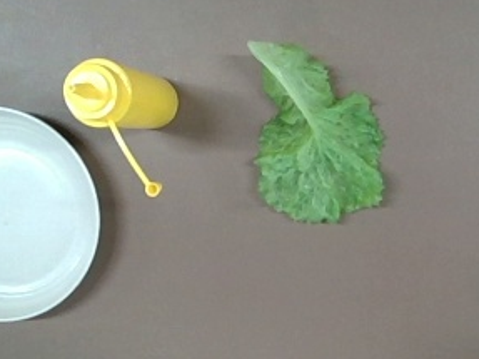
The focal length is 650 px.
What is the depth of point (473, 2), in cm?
55.6
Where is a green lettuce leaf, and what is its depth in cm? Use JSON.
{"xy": [319, 149], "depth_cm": 55.9}
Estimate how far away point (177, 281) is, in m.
0.60
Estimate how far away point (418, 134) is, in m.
0.57
